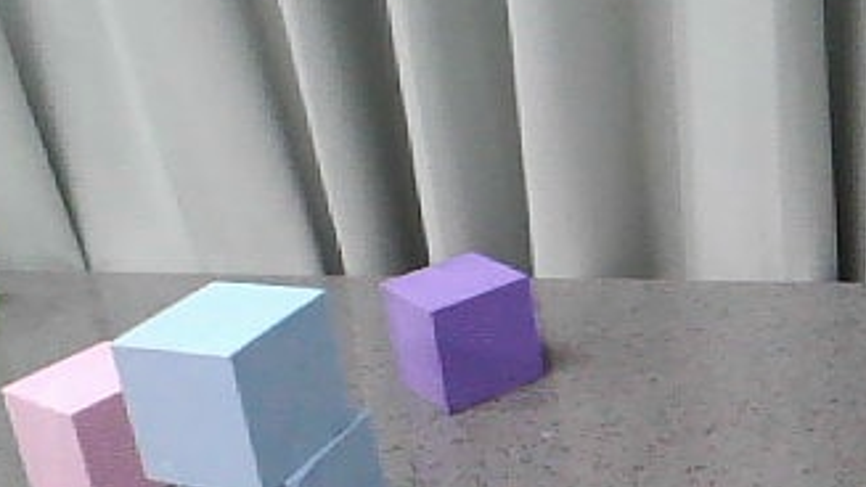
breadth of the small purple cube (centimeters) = 7.7
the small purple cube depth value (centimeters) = 66.5
